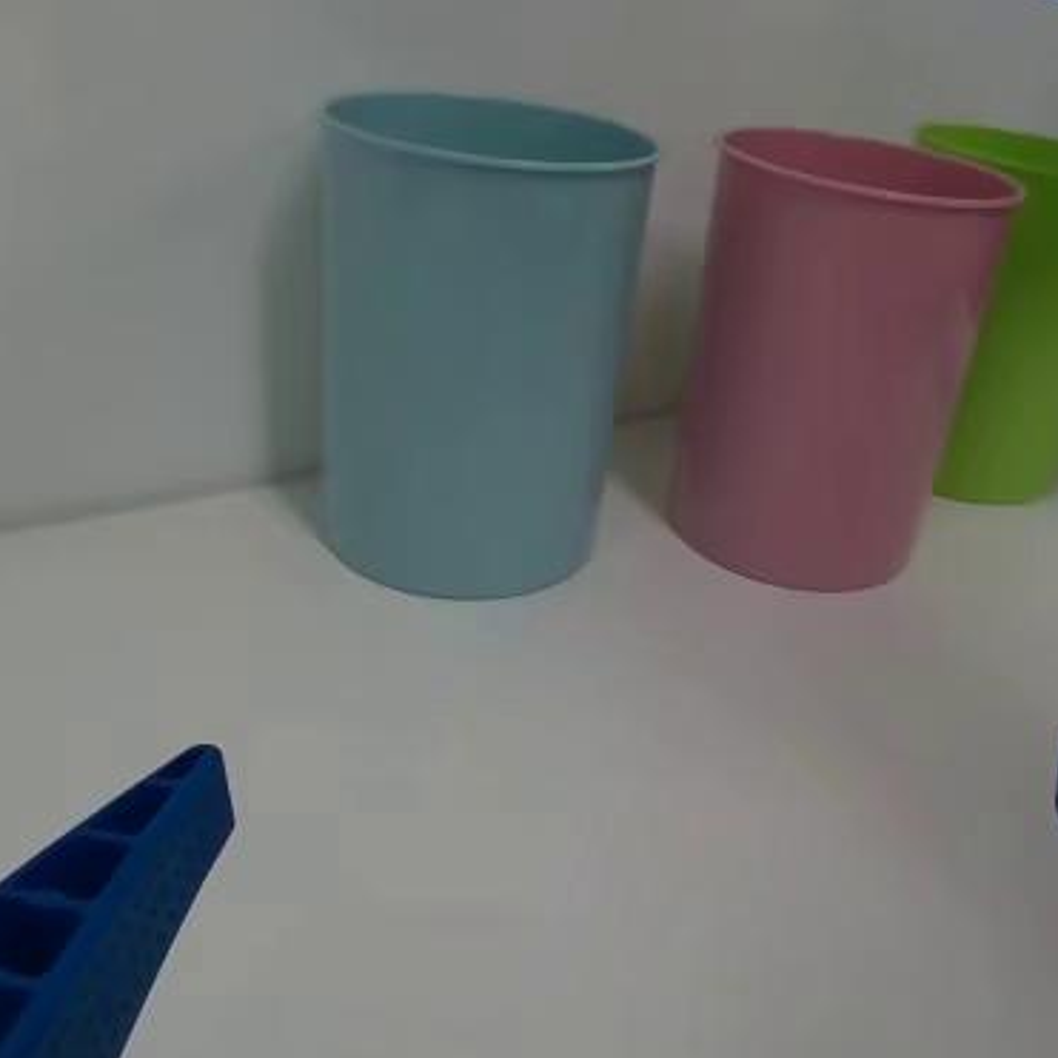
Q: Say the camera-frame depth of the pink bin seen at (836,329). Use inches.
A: About 20.3 in
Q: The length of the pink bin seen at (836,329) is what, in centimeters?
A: About 24.9 cm
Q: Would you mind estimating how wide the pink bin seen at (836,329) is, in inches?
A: About 5.2 in
